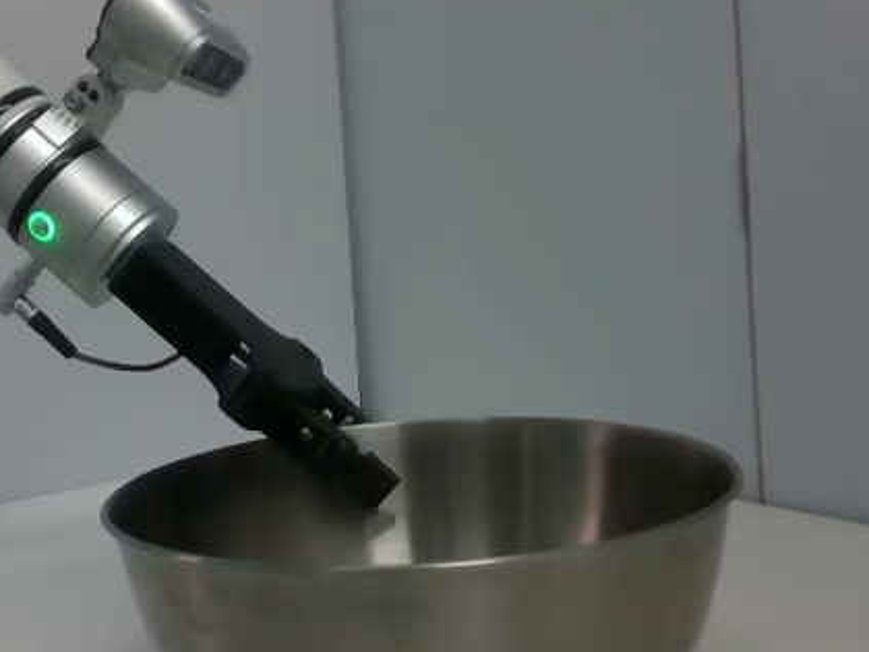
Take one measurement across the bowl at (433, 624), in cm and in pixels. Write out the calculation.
Real span ≈ 17.9 cm
Opposite edges: (146, 622), (710, 597)
Span in the image = √((710 - 146)² + (622 - 597)²) = 565 px
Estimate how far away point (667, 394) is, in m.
0.757
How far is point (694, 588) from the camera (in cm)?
38.5
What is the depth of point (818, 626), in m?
0.522
